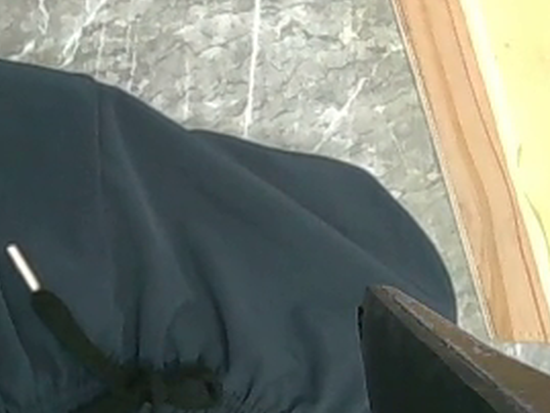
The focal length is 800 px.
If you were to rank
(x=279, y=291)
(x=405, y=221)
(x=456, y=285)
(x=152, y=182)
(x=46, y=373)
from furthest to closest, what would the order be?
(x=456, y=285) > (x=405, y=221) > (x=279, y=291) > (x=152, y=182) > (x=46, y=373)

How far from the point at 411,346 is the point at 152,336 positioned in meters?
0.231

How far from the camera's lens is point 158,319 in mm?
338

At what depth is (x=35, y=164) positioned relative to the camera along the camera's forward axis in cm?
31.0

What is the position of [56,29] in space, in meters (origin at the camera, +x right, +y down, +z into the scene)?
(-0.109, -0.088, 0.390)

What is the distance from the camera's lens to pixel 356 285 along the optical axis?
1.230ft

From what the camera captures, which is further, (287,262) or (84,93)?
(287,262)

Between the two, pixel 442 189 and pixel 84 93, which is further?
pixel 442 189

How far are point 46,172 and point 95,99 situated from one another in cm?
3.7

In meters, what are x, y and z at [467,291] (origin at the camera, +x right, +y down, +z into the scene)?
(0.125, 0.056, 0.548)

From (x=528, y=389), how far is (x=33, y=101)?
0.256m

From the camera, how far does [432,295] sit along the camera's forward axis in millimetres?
400

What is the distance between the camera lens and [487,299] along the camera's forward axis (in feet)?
1.811

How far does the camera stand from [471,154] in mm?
527

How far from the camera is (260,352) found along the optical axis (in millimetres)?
357

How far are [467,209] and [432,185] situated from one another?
28 mm

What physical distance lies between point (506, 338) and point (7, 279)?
0.363m

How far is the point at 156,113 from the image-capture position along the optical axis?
341mm

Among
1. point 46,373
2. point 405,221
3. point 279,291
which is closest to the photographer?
point 46,373

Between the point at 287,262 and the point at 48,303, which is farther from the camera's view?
the point at 287,262

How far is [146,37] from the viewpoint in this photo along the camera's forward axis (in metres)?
0.420

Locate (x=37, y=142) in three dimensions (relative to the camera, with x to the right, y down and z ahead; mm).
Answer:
(-95, -26, 311)

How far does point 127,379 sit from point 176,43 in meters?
0.189
